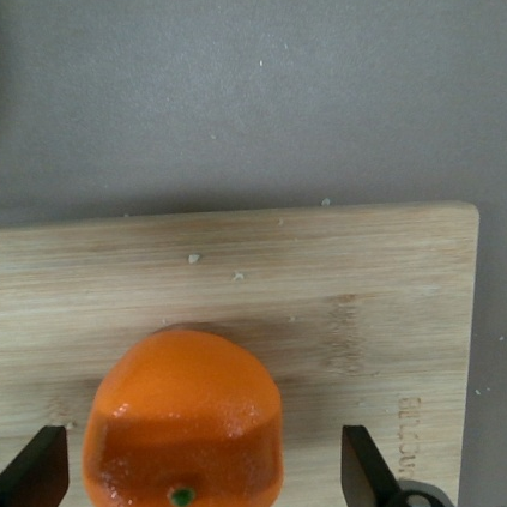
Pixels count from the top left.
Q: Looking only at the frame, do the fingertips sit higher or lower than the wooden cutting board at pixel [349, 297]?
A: lower
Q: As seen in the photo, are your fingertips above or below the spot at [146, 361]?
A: below
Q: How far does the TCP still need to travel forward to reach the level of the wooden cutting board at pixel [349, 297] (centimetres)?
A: 2.9 centimetres
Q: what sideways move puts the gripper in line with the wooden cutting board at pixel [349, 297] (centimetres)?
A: right 5.7 centimetres
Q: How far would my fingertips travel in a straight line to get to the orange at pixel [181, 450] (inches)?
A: 1.0 inches
